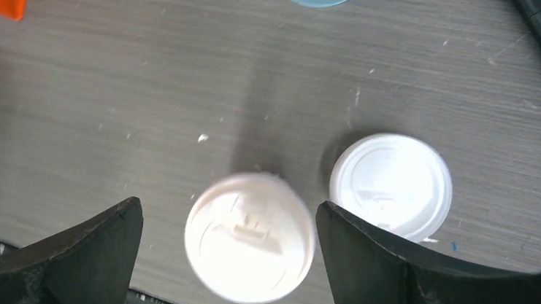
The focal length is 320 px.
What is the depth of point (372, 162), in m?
0.258
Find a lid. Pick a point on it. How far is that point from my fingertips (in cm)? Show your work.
Where the fingertips would meet: pixel (228, 205), depth ≈ 14.9 cm
Lid: pixel (390, 184), depth ≈ 25.5 cm
Forward = object depth − fingertip depth = 25.5 − 14.9 = 10.6 cm
Right of the fingertips ≈ 12.9 cm
Down from the fingertips ≈ -0.4 cm
Straight-line distance = √(forward² + right² + down²) = √(10.6² + 12.9² + (-0.4)²) = 16.7 cm
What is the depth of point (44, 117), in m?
0.356
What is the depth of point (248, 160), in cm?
31.8
